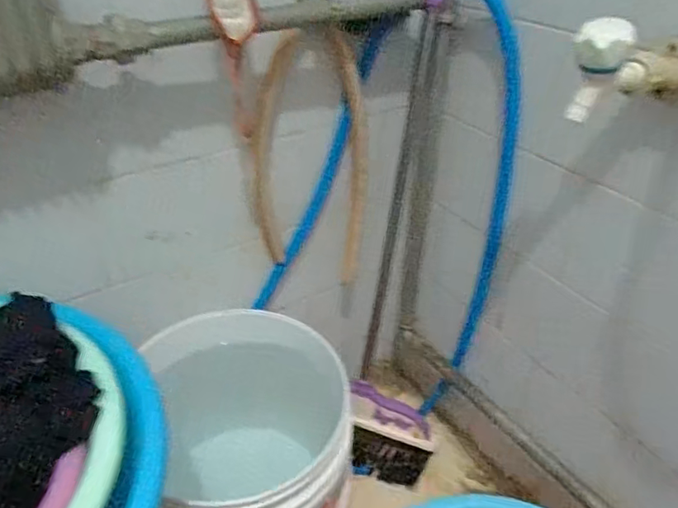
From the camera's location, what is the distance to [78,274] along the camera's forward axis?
0.664 m

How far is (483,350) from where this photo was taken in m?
0.887

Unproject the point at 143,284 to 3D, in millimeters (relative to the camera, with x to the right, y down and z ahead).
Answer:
(-257, 41, 709)

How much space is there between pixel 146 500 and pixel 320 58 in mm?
553

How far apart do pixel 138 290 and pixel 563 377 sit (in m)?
0.593

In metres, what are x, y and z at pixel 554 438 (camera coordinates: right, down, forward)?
(0.311, 0.268, 0.815)

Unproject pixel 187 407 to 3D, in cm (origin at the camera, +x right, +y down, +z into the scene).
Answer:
(-23.1, 23.5, 82.8)

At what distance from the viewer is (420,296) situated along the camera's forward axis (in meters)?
0.974

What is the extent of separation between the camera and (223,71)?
25.34 inches

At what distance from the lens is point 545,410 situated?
822mm

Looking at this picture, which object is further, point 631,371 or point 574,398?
point 574,398

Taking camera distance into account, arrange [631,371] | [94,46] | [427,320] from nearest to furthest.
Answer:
[94,46], [631,371], [427,320]

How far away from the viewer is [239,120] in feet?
2.239

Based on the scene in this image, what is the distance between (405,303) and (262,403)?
0.308 m

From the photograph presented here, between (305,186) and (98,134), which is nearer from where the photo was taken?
(98,134)

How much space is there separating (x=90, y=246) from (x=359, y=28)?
0.440 metres

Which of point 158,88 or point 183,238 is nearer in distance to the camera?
point 158,88

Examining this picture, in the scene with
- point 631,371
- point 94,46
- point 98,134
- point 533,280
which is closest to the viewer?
point 94,46

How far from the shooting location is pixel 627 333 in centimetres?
68.1

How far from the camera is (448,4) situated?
0.704 meters

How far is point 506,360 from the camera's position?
85.8 centimetres

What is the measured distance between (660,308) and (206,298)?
0.565 meters

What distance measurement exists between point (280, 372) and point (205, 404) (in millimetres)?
126
